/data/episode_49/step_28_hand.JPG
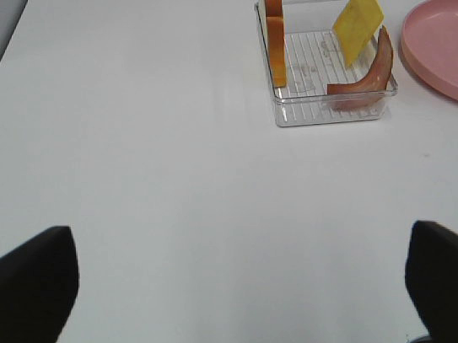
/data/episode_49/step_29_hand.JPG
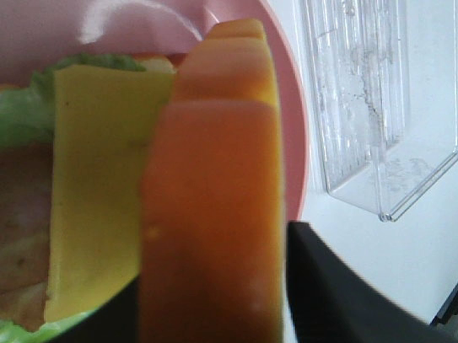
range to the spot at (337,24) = 0.279 m.
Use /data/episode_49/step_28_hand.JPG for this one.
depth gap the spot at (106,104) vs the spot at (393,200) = 0.094 m.
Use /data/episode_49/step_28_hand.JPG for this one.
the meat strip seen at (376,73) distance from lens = 0.457 m.
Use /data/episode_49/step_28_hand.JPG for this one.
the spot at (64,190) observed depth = 0.433 m.
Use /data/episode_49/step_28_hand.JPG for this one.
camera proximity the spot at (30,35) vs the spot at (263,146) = The spot at (263,146).
